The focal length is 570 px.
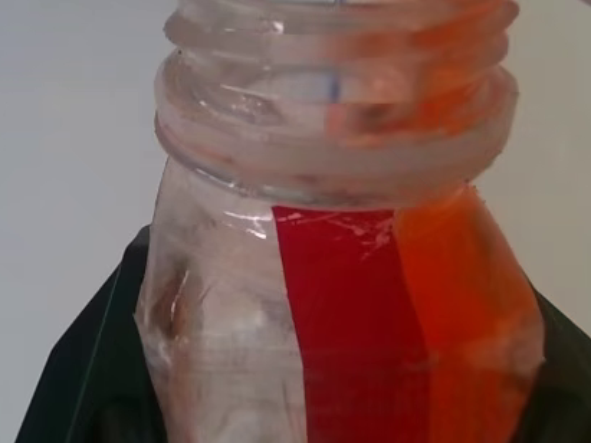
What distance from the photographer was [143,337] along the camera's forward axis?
0.230ft

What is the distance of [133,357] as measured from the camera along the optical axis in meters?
0.067

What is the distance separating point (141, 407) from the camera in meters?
0.063

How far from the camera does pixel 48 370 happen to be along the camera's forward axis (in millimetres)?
67

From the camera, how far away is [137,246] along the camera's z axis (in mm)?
77

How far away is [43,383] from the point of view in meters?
0.065

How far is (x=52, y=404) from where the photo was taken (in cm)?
6.2

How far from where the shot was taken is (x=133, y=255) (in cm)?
7.7

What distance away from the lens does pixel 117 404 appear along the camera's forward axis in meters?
0.062
